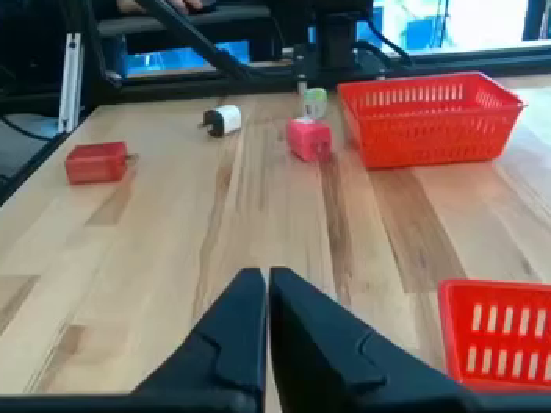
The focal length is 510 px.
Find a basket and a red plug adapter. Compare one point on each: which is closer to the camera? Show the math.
Basket: pixel (437, 119), depth ≈ 45.2 cm
Red plug adapter: pixel (96, 161), depth ≈ 51.8 cm
Compare the depths: 45.2 < 51.8
Answer: basket
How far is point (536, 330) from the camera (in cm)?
24.7
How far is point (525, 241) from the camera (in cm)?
36.7
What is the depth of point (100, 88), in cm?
76.3
